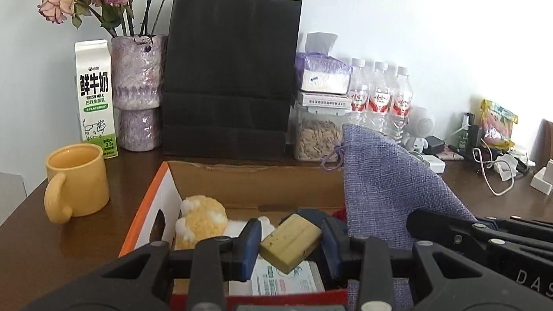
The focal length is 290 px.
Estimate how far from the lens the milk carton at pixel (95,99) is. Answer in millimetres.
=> about 450 millimetres
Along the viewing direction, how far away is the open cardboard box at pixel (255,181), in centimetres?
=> about 40.4 centimetres
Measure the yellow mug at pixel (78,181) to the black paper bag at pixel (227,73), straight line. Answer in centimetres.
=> about 33.6 centimetres
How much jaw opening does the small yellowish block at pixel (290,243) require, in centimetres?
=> about 2.1 centimetres
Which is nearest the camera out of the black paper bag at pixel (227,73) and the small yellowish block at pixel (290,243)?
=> the small yellowish block
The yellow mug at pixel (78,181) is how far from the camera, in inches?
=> about 12.2 inches
